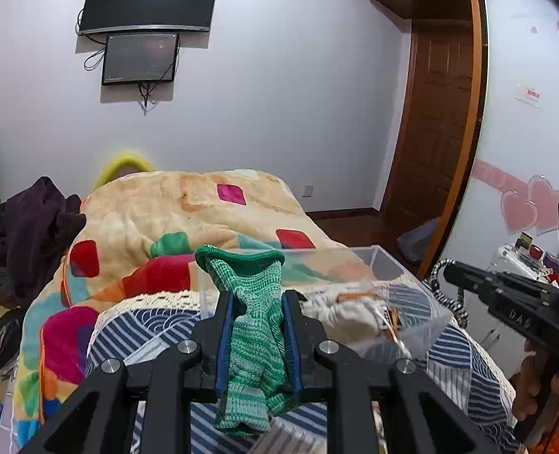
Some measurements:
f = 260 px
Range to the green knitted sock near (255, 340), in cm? 9.7 centimetres.
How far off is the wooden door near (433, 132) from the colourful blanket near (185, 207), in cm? 200.8 centimetres.
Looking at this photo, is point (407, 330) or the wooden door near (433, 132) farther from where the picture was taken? The wooden door near (433, 132).
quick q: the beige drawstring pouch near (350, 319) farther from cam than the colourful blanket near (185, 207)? No.
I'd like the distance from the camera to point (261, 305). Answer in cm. 11.6 centimetres.
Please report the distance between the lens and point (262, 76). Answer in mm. 1385 millimetres.
